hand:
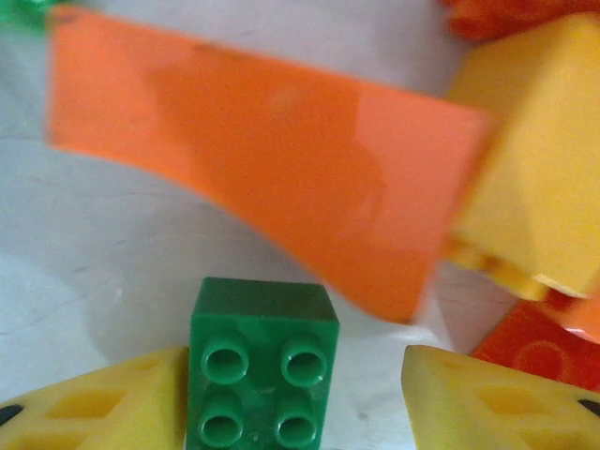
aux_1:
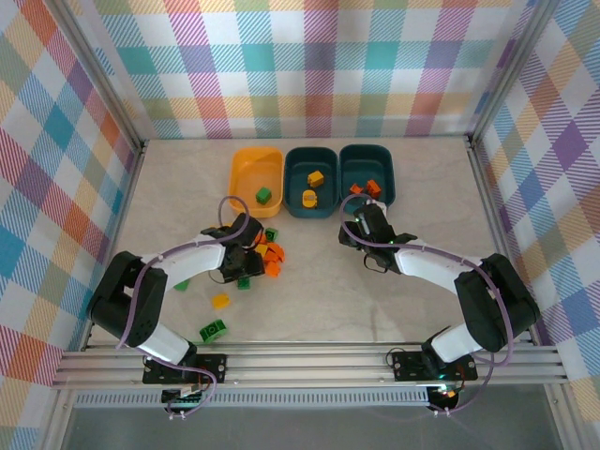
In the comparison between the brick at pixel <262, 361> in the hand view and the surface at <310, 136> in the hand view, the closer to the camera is the surface at <310, 136> in the hand view.
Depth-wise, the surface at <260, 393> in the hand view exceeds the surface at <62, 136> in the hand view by 1.0 inches.
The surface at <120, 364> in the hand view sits 3.1 inches from the camera.
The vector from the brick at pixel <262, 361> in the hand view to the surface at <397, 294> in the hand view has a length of 1.2 inches.
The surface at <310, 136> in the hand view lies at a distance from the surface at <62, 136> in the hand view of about 1.4 inches.
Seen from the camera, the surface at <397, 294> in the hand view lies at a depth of 2.5 inches.
